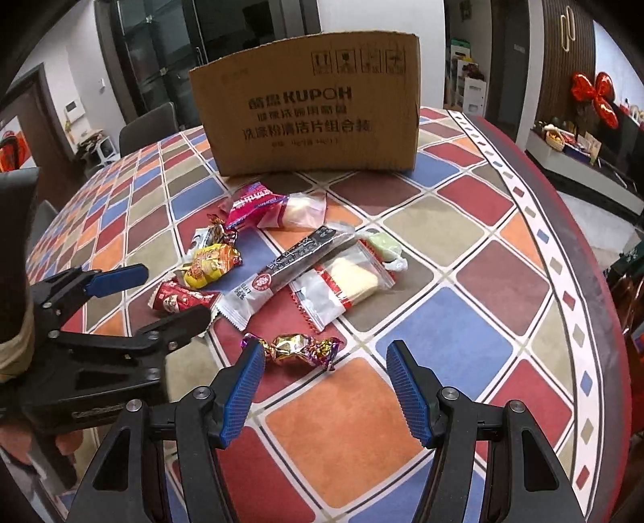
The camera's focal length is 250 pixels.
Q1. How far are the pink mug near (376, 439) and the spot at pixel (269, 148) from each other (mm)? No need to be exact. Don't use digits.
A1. Pink mug not visible

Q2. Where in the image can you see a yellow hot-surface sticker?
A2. Not visible

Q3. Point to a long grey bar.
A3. (282, 274)

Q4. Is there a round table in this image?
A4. Yep

